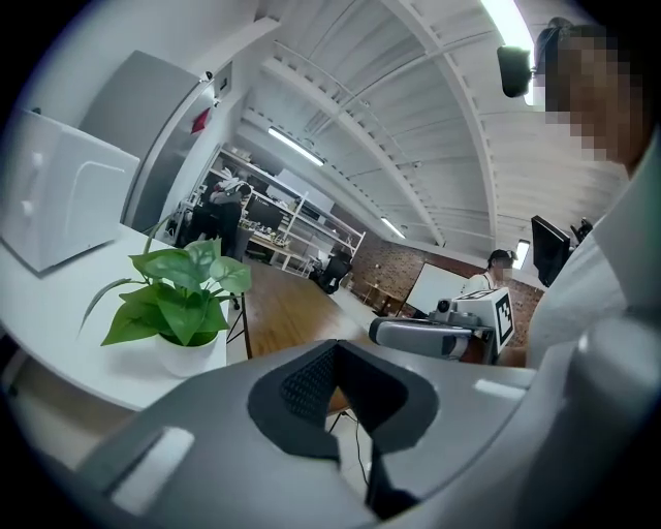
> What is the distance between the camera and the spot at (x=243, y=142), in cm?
275.5 cm
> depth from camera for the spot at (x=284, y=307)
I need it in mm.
616 mm
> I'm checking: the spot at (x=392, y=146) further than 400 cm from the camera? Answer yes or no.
no
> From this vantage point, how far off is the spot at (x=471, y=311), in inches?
6.0 in
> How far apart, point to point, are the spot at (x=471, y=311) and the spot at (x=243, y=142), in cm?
441.3 cm
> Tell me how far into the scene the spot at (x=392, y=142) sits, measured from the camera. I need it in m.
1.876 m
